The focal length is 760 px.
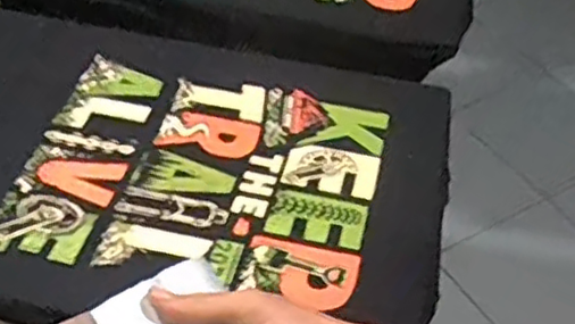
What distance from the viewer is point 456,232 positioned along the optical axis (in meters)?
2.011

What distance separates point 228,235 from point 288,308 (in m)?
0.270

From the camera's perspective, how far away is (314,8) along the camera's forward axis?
1.015 metres

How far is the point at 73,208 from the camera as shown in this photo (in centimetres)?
74.1

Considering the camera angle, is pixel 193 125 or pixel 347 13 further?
pixel 347 13

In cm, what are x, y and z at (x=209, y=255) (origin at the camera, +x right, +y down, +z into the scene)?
(-7.3, 8.8, 71.0)

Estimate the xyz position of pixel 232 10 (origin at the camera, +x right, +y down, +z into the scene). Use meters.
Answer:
(-0.073, -0.199, 1.039)

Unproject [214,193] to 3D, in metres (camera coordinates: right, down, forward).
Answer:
(-0.073, 0.032, 0.757)

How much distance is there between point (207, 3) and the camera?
1.044 m

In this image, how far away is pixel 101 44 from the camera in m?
0.967

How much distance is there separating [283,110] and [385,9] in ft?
0.835

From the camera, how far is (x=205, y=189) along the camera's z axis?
764mm

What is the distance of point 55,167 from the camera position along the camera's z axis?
0.779 metres

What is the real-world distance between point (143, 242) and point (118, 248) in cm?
2.4

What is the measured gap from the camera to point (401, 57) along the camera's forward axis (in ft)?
3.348

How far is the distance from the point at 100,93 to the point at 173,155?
0.129 m

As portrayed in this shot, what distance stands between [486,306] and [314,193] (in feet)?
5.077

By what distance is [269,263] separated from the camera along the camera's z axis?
699 mm

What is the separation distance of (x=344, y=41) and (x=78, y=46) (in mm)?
340
